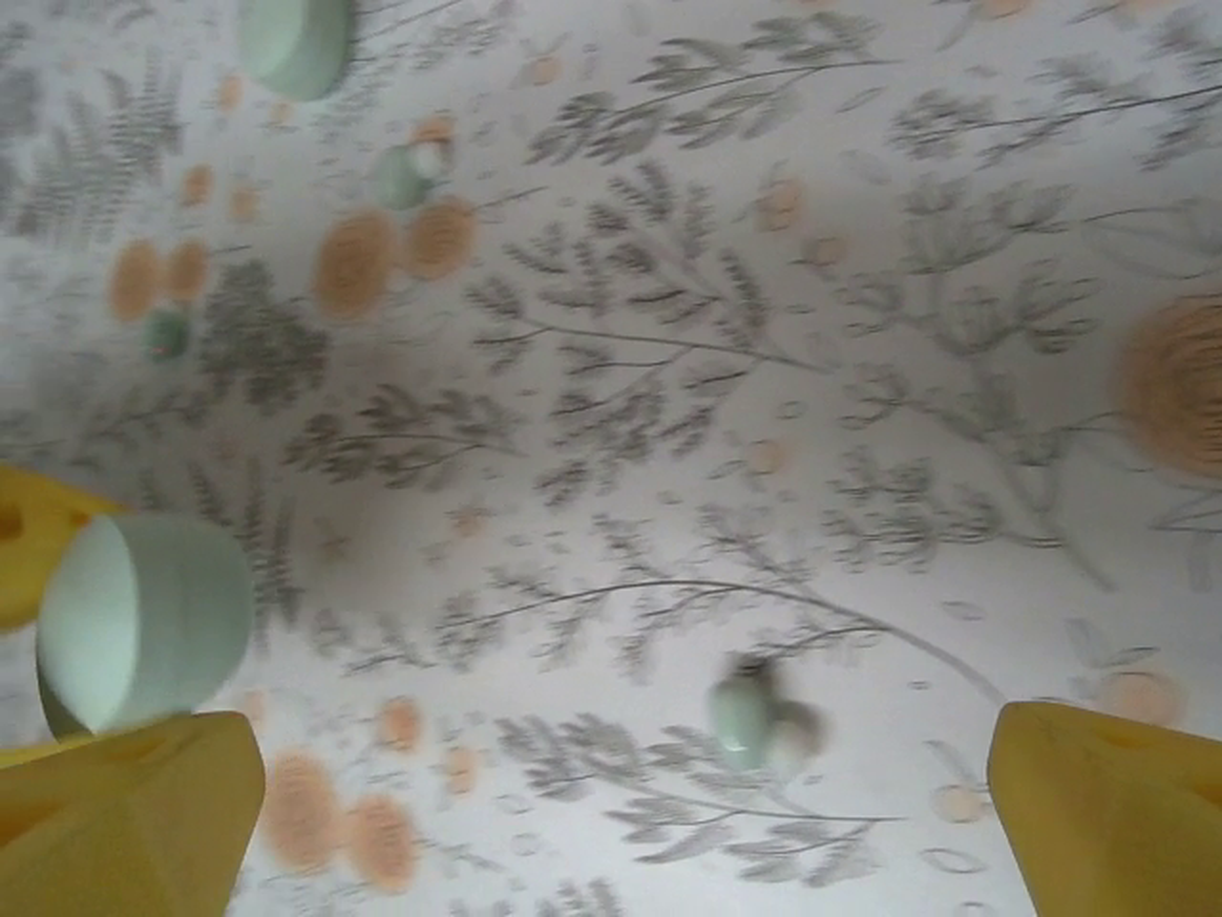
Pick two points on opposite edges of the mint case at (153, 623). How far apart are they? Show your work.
Physical span ≈ 4.4 cm
Endpoints: (37, 623), (252, 623)
Span in pixels = 252 - 37 = 215 px
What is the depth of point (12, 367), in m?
0.394
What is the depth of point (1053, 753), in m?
0.082
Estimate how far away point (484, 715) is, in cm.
22.4
